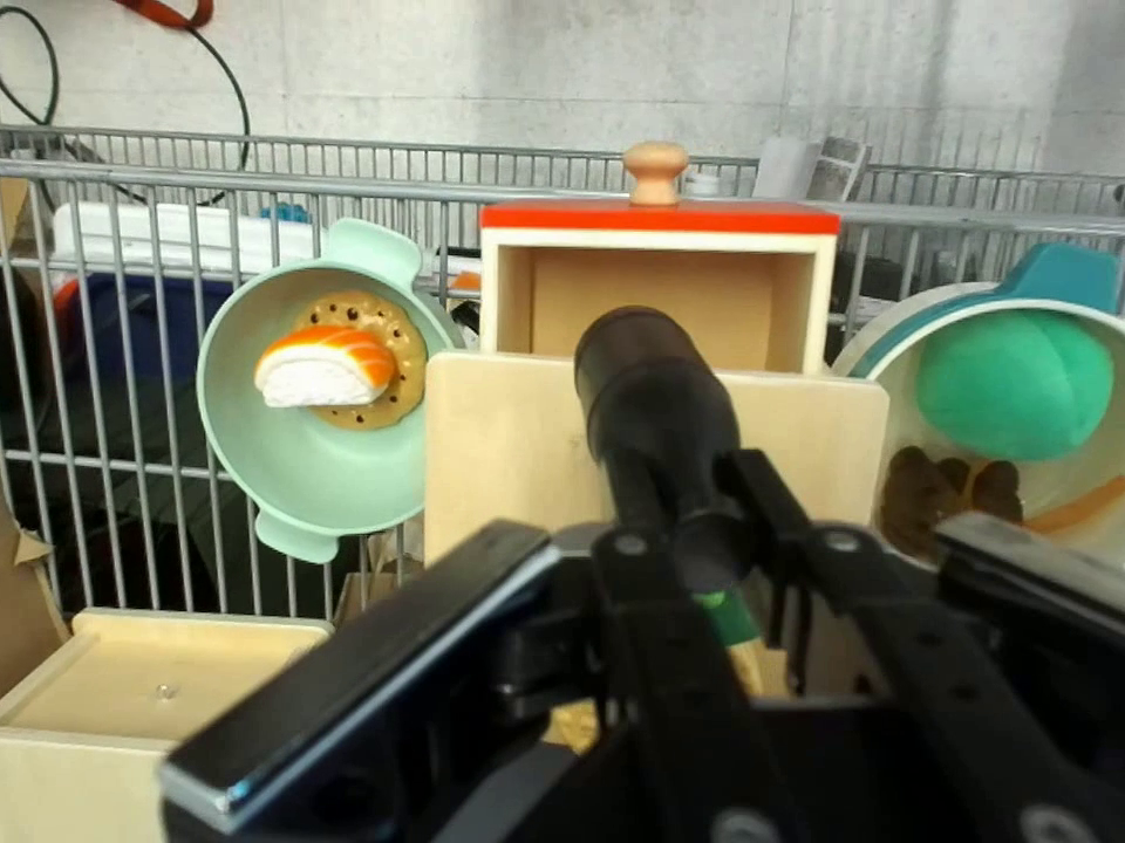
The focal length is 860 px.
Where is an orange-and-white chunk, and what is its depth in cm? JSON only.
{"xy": [327, 367], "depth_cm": 35.7}
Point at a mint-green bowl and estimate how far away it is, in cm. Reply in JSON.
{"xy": [333, 481], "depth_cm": 39.8}
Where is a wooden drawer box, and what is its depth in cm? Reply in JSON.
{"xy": [41, 770], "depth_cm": 37.1}
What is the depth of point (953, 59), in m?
0.97
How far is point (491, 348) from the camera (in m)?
0.29
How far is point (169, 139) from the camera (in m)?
1.07
